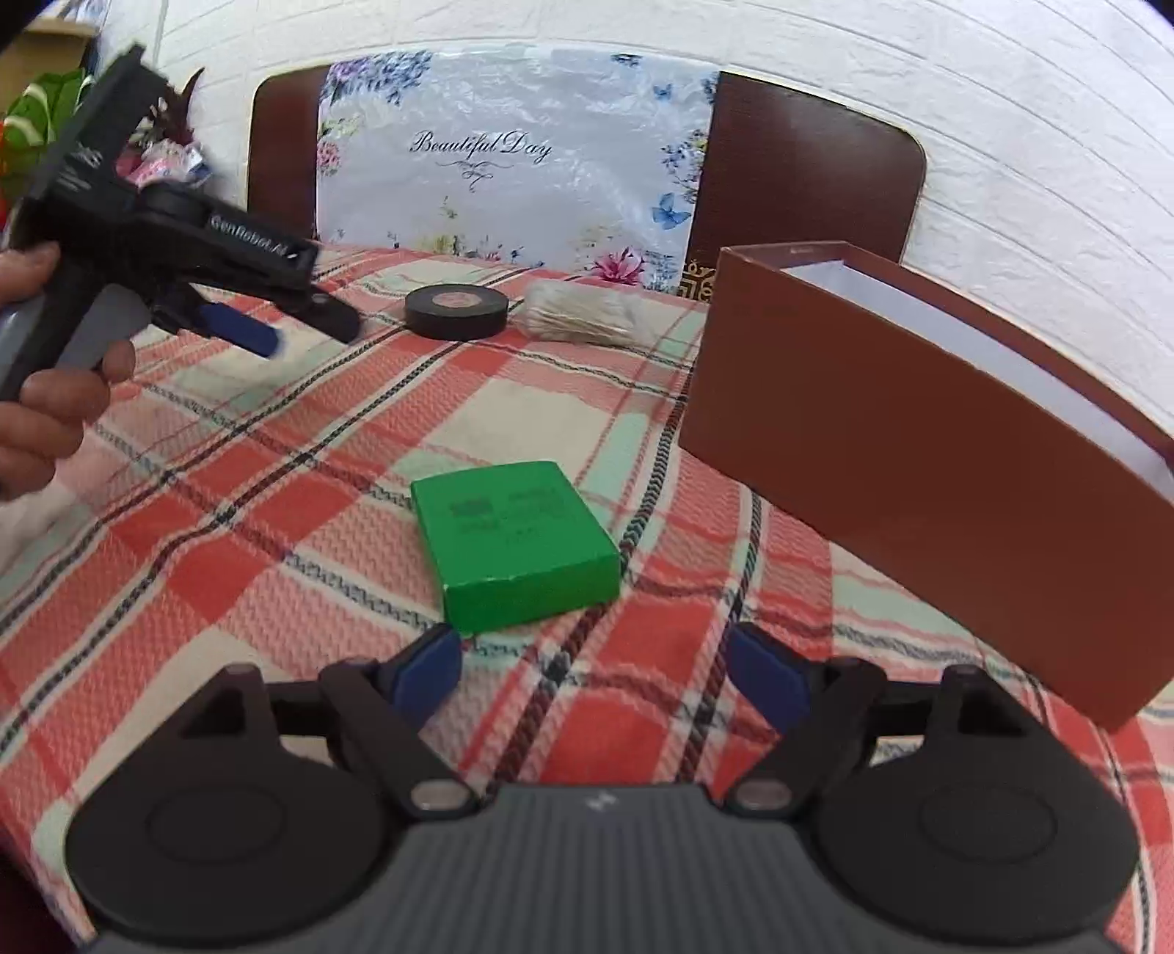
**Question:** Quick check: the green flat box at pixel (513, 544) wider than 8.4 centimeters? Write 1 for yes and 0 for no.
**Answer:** 0

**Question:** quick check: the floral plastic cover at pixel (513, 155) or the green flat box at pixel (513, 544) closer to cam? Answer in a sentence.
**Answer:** Checking the floral plastic cover at pixel (513, 155) against the green flat box at pixel (513, 544), the one with less depth is the green flat box.

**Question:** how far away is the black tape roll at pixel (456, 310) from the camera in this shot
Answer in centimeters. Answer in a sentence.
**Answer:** The camera is separated from the black tape roll at pixel (456, 310) by 33.9 centimeters.

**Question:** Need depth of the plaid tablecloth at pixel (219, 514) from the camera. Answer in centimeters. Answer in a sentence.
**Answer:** The distance between the lens and the plaid tablecloth at pixel (219, 514) is 17.8 centimeters.

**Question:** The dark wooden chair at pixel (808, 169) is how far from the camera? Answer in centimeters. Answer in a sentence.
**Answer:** From the lens, the dark wooden chair at pixel (808, 169) is about 39.9 centimeters away.

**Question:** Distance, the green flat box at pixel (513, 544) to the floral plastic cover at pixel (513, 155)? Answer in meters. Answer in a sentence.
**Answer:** Going straight from the green flat box at pixel (513, 544) to the floral plastic cover at pixel (513, 155) covers 0.473 meters.

